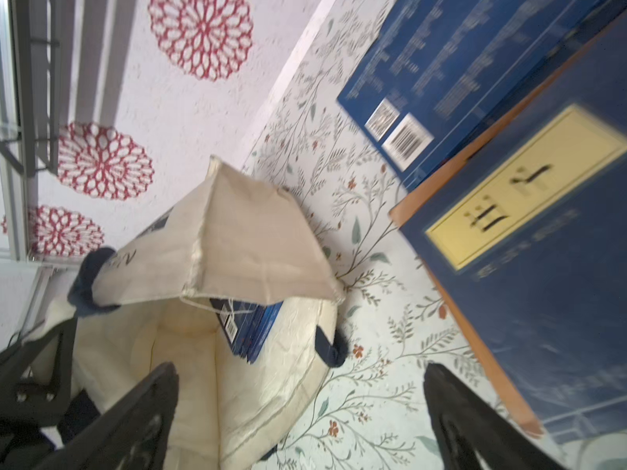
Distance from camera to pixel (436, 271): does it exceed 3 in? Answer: yes
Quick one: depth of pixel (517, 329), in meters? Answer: 0.14 m
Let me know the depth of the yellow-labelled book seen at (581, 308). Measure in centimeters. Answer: 12 cm
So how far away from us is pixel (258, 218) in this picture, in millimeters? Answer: 303 mm
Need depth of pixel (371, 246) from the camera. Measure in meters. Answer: 0.29 m
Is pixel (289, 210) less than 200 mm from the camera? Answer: no
